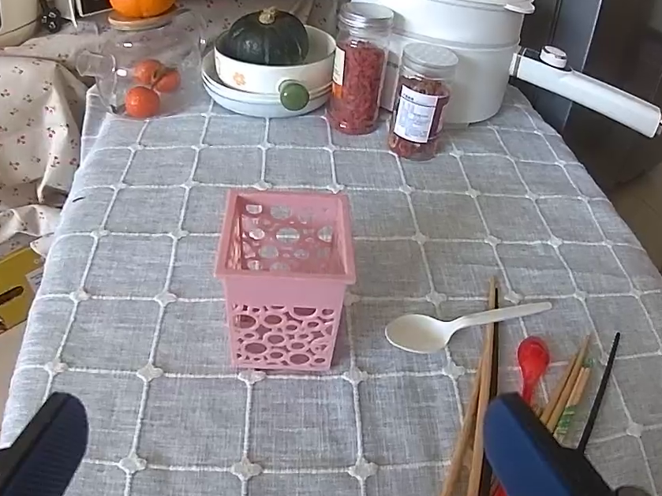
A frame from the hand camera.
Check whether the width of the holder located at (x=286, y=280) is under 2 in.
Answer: No
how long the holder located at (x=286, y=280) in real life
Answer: 4.7 in
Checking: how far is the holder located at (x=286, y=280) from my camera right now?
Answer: 10.2 in
